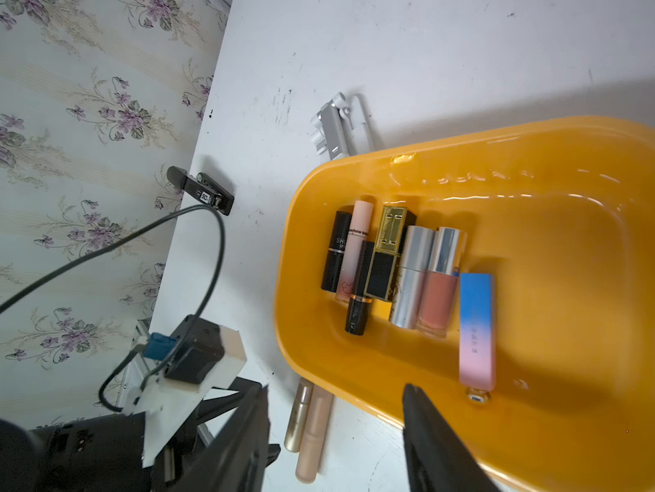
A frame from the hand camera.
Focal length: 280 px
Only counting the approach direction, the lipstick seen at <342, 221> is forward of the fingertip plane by 7 inches.
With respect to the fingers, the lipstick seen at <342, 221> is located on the right.
